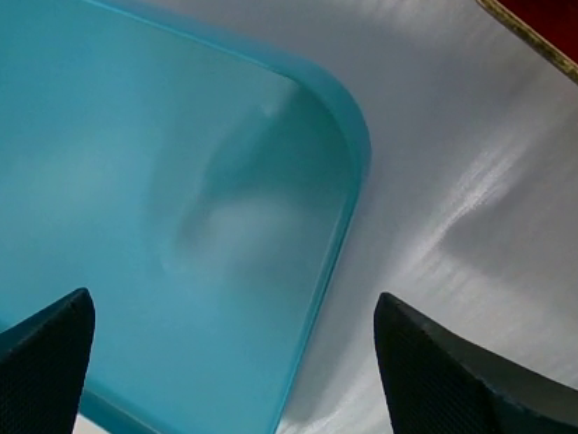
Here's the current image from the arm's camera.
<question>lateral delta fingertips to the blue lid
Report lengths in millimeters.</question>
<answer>left by 42 millimetres</answer>
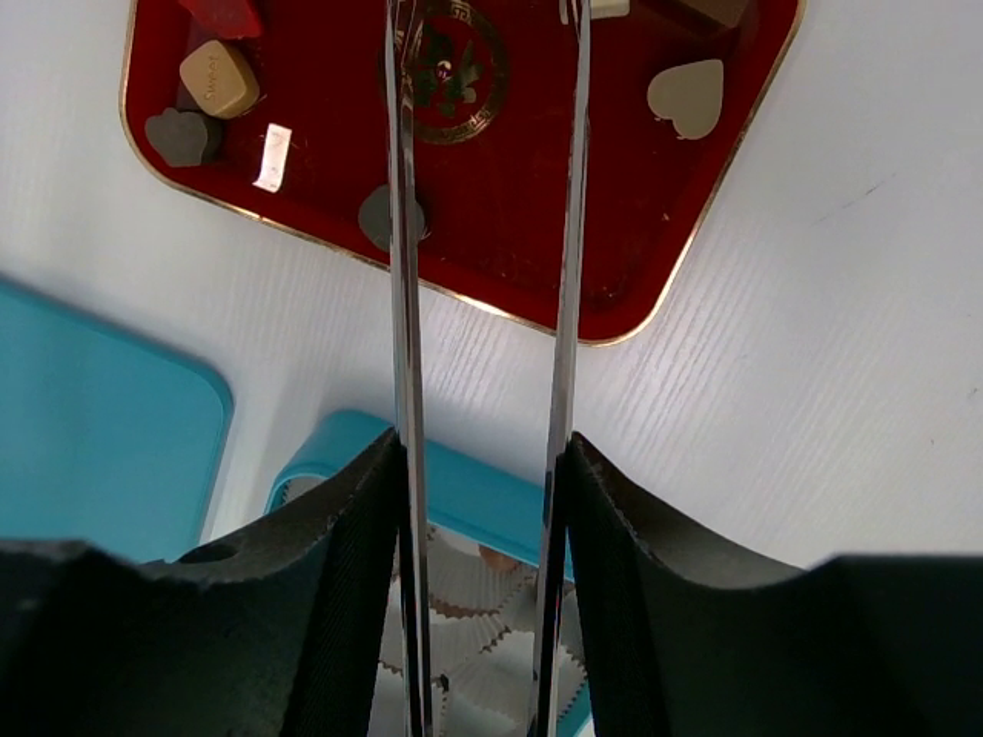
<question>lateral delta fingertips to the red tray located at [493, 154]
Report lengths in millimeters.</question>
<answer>right by 2 millimetres</answer>
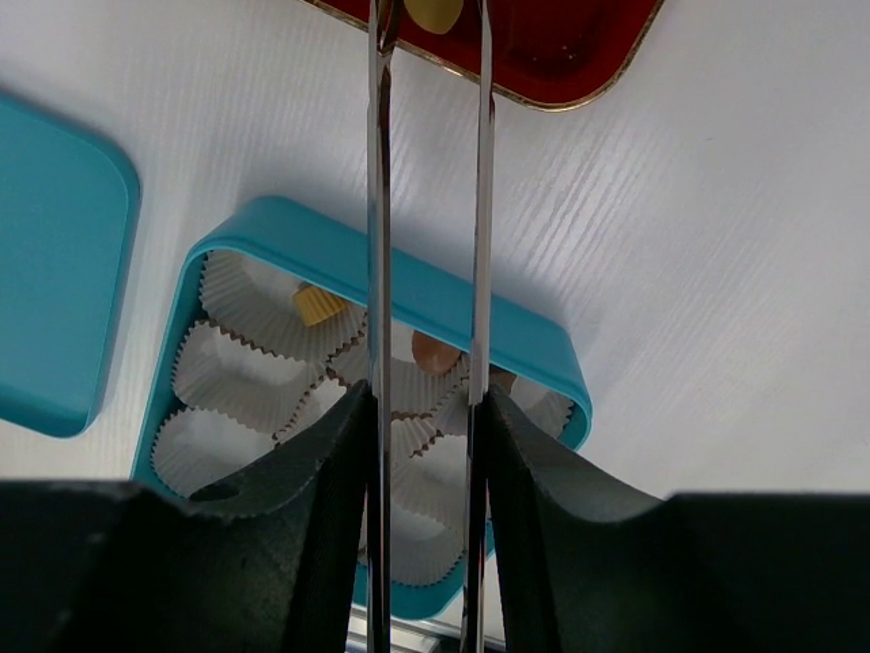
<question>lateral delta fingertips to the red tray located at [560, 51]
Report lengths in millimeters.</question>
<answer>right by 51 millimetres</answer>
